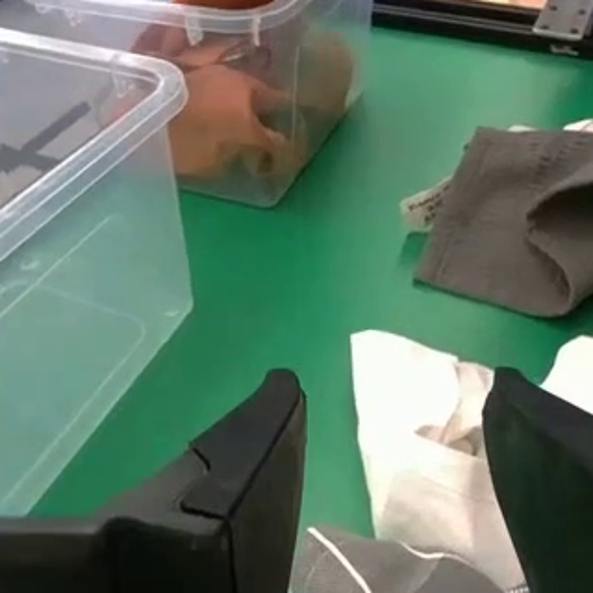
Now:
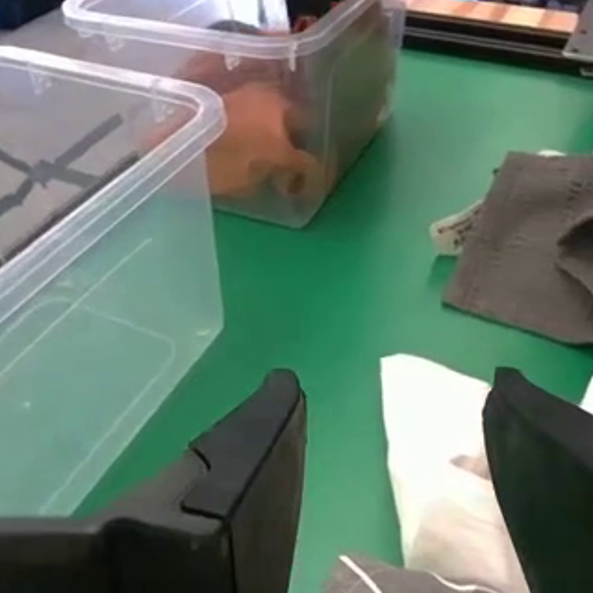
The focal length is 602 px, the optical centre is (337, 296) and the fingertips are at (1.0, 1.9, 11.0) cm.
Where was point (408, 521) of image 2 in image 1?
[377, 493]
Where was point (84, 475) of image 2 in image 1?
[52, 460]
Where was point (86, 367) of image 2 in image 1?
[50, 349]
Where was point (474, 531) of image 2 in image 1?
[441, 500]
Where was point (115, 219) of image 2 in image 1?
[74, 194]
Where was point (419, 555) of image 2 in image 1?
[388, 525]
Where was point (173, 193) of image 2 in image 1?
[135, 170]
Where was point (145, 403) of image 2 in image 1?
[114, 384]
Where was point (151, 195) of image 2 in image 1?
[110, 170]
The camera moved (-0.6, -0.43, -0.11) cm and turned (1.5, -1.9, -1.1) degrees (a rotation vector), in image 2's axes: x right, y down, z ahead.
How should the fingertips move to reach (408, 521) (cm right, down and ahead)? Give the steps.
Match in image 1: (377, 493)
Lens distortion: small
With the camera's turn undone = (377, 493) rotated by (-1.5, 1.9, 1.1) degrees = (394, 512)
Shift in x = 394 - 408 = -14 px
Pixels from centre = 394 - 337 = 57 px
Depth = (focal length * move right - pixels from centre * move ahead) / shift = (602 * (-0.6) - 57 * (-0.11)) / (-14) = (-361.2 - (-6.27)) / (-14) = -354.93 / (-14) = 25.4 cm
Right of the camera = (x - centre x) * depth / focal length = (408 - 337) * 25.4 / 602 = 3.0 cm
Down from the camera = (y - centre y) * depth / focal length = (521 - 296) * 25.4 / 602 = 9.5 cm
Offset = (right, down, depth) - fingertips = (3.0, 9.5, 25.4) - (1.0, 1.9, 11.0) = (2.0, 7.6, 14.4) cm
Between the fingers? no
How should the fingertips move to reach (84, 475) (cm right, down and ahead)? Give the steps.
Match in image 1: (52, 460)
Lens distortion: small
With the camera's turn undone = (52, 460) rotated by (-1.5, 1.9, 1.1) degrees = (71, 469)
Shift in x = 71 - 84 = -13 px
Pixels from centre = 71 - 337 = -266 px
Depth = (focal length * move right - pixels from centre * move ahead) / shift = (602 * (-0.6) - (-266) * (-0.11)) / (-13) = (-361.2 - 29.26) / (-13) = -390.46 / (-13) = 30.0 cm
Right of the camera = (x - centre x) * depth / focal length = (84 - 337) * 30.0 / 602 = -12.6 cm
Down from the camera = (y - centre y) * depth / focal length = (475 - 296) * 30.0 / 602 = 8.9 cm
Offset = (right, down, depth) - fingertips = (-12.6, 8.9, 30.0) - (1.0, 1.9, 11.0) = (-13.6, 7.0, 19.0) cm
Between the fingers? no
